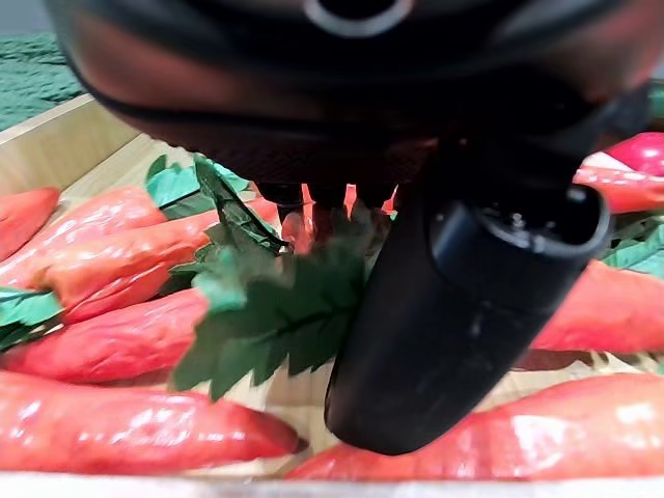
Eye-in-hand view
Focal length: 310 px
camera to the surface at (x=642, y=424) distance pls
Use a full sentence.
The z-distance from the camera to the surface at (x=642, y=424) is 8.4 cm.
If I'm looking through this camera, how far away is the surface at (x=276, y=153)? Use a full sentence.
The camera is separated from the surface at (x=276, y=153) by 6.2 cm.
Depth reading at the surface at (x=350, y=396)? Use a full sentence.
Looking through the camera, the surface at (x=350, y=396) is about 7.4 cm away.
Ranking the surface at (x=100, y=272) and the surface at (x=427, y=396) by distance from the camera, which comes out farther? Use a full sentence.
Of the surface at (x=100, y=272) and the surface at (x=427, y=396), the one sitting further away is the surface at (x=100, y=272).
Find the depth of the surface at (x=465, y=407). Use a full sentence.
The camera sees the surface at (x=465, y=407) at a depth of 6.5 cm.
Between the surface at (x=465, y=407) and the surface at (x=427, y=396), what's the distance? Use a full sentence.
The direct distance between the surface at (x=465, y=407) and the surface at (x=427, y=396) works out to 0.8 cm.
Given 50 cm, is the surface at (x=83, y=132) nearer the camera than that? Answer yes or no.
Yes.
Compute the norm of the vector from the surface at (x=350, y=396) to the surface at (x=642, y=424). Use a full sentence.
Taking depth into account, the surface at (x=350, y=396) and the surface at (x=642, y=424) are 8.0 cm apart.
